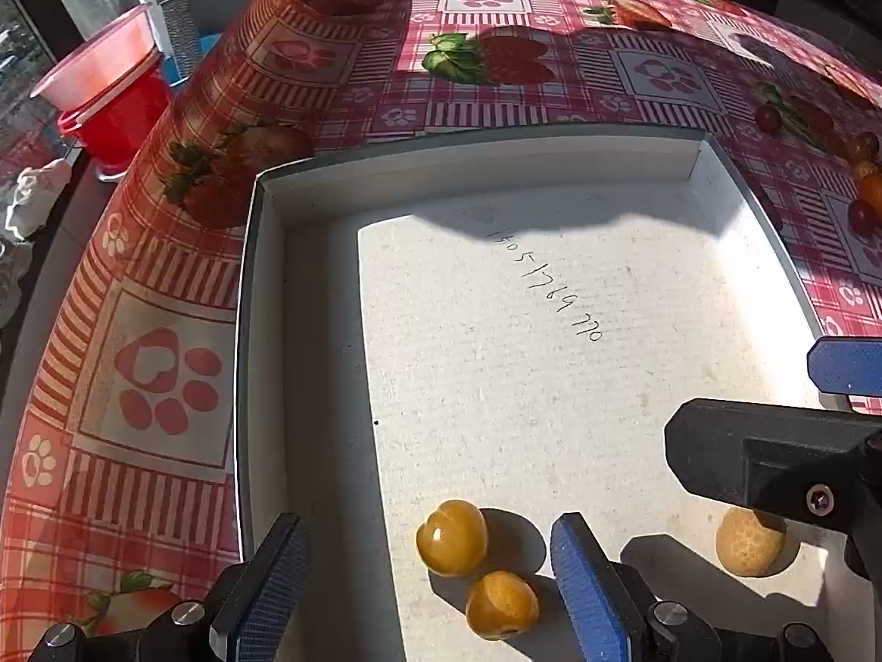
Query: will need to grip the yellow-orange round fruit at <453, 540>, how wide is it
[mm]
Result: 21 millimeters
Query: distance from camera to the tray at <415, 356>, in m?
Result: 0.171 meters
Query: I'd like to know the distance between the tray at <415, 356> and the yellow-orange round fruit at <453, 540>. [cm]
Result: 7.0 centimeters
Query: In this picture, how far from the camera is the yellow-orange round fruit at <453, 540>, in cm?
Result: 13.2 centimeters
